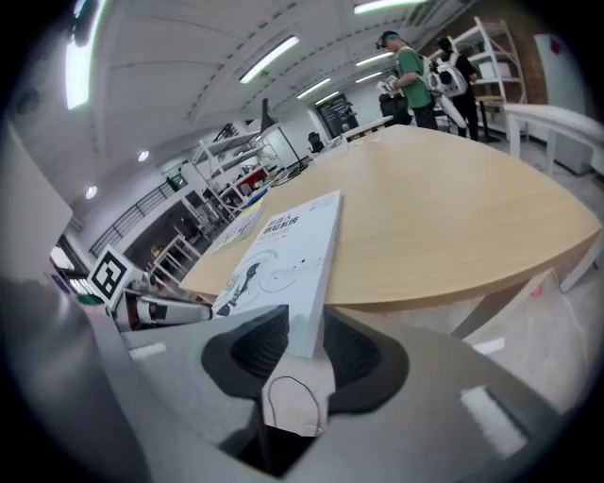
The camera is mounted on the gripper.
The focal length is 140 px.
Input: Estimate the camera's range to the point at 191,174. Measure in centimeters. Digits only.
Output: 584.0
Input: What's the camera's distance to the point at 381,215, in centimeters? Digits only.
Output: 15.7
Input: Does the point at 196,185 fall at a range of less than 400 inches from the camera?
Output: yes
